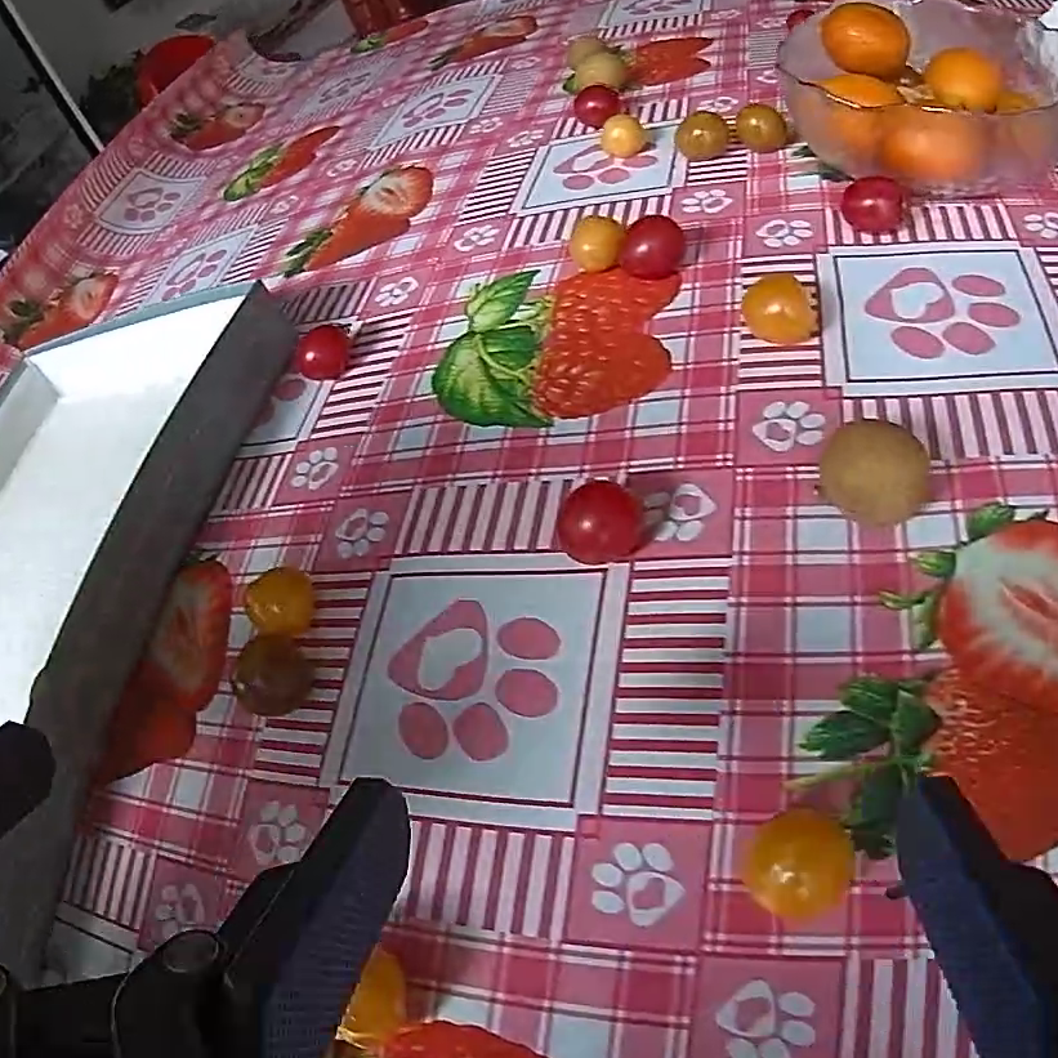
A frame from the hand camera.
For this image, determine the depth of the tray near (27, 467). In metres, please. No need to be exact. Maybe 0.32 metres.
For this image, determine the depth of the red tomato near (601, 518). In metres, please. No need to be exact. Maybe 0.19 metres.
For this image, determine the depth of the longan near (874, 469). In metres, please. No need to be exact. Maybe 0.17 metres.
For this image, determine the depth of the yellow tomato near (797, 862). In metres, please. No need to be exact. Maybe 0.14 metres.
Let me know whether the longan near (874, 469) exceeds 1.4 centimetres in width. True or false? True.
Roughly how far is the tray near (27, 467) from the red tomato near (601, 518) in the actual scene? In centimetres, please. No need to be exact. About 34 centimetres apart.
